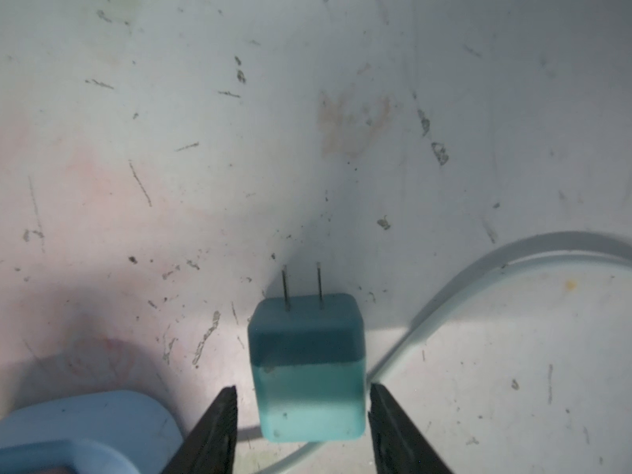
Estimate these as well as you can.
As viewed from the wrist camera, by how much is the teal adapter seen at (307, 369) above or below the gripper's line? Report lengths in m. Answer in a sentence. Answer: The gripper-frame vertical offset from the gripper line to the teal adapter seen at (307, 369) comes out to 0.009 m up.
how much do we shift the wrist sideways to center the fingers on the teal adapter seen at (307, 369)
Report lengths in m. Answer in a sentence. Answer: In the left-right direction, the teal adapter seen at (307, 369) is displaced from the claw by 0.003 m to the right.
